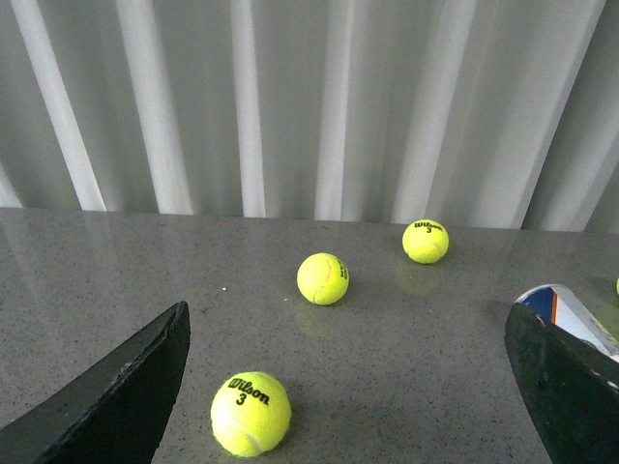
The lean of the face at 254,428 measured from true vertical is 35 degrees.
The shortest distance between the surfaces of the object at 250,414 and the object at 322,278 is 15.5cm.
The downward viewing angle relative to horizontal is 30 degrees.
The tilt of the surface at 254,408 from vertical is 56 degrees.
